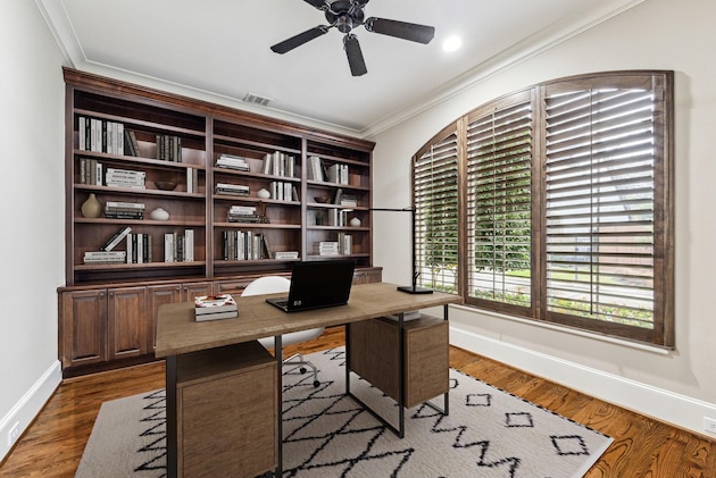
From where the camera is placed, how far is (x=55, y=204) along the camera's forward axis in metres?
2.38

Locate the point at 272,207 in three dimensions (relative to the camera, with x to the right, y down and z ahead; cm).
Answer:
(-105, -39, 388)

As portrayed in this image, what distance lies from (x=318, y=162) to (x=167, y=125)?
1.65 metres

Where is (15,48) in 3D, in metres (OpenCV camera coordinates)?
(-1.90, -1.06, 1.75)

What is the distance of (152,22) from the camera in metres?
2.26

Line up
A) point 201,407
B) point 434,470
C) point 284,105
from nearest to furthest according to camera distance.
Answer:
point 201,407
point 434,470
point 284,105

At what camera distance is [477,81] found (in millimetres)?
2995

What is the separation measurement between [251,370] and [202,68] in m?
2.80

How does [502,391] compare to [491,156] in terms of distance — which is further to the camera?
[491,156]

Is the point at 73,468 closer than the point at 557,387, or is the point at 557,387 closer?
the point at 73,468

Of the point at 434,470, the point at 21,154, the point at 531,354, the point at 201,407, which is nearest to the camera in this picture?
the point at 201,407

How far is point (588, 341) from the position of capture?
7.43 feet

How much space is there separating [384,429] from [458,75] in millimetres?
3061

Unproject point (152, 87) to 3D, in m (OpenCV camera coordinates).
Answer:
(-1.91, -1.41, 2.95)

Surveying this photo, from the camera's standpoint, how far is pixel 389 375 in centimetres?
184

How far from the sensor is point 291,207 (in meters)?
3.97

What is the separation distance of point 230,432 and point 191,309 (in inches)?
25.9

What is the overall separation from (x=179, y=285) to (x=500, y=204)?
9.80 feet

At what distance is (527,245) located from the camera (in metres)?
2.60

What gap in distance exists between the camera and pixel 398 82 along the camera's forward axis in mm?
3182

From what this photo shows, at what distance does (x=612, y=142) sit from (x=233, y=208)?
3361 millimetres

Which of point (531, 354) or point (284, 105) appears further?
point (284, 105)

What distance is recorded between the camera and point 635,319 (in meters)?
2.03
